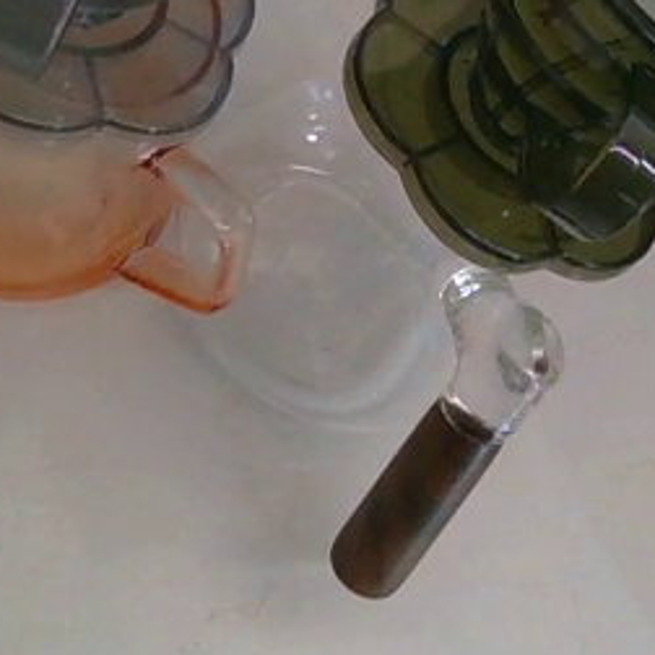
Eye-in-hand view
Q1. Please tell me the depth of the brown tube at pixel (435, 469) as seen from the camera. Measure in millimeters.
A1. About 254 millimeters

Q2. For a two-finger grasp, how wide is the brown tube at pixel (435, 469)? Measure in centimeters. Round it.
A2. About 2 centimeters

